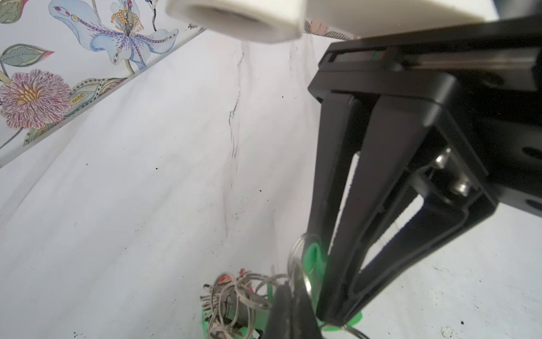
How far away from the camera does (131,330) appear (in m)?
0.246

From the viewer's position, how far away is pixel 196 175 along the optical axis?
346mm

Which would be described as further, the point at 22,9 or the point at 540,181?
the point at 22,9

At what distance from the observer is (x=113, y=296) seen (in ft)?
0.870

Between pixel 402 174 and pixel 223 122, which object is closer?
pixel 402 174

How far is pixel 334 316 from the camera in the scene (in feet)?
0.349

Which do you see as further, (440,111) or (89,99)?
(89,99)

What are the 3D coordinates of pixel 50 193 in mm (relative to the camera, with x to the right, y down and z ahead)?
(-259, 24, 347)

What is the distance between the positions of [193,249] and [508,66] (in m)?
0.278

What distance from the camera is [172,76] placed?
497 mm

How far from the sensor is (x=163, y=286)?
0.266 m

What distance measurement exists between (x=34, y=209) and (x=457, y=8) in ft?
1.382

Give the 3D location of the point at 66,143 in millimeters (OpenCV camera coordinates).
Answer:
(-282, -36, 401)

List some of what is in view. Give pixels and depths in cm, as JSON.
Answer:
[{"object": "green tag", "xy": [313, 258], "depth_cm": 10.7}]

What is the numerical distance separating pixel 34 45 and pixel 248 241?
0.402 m

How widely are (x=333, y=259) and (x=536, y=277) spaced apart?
26.4 centimetres

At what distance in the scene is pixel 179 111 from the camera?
1.413ft

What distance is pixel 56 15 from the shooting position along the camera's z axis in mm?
408
